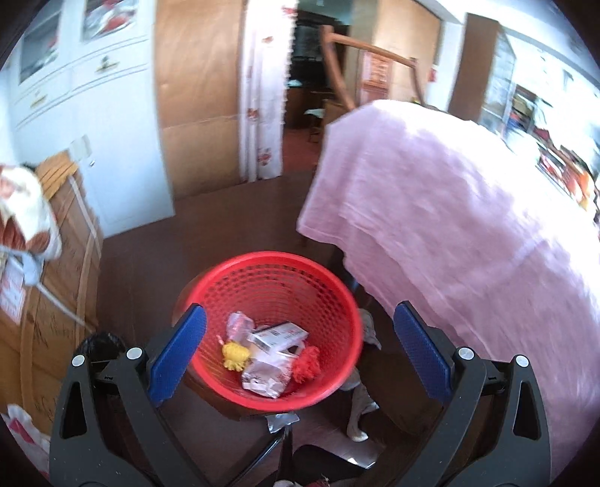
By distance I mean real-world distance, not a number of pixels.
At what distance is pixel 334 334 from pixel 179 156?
4.924ft

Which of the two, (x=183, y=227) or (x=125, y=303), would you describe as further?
(x=183, y=227)

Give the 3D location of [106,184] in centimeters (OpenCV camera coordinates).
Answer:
(-100.5, -28.3, 85.6)

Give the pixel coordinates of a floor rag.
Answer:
(360,405)

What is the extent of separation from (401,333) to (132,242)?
1.328m

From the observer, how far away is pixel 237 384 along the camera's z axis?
30.1cm

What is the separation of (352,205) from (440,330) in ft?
0.831

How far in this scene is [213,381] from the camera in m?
0.185

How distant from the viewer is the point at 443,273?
0.223 meters

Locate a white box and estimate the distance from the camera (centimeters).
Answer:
[279, 334], 34.0 centimeters

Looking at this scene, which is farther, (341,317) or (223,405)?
(223,405)

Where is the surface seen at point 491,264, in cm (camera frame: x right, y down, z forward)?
(18.5, 2.5, 16.6)

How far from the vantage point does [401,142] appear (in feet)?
0.787

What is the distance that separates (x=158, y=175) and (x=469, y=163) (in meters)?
1.278

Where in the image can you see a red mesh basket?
(274, 285)

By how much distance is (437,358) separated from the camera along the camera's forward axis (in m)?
0.064

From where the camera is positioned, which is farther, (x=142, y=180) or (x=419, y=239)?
(x=142, y=180)

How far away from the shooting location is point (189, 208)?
1.277 m

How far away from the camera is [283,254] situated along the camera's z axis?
1.056 feet

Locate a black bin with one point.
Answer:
(101, 345)

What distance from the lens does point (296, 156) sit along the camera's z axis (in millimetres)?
2187
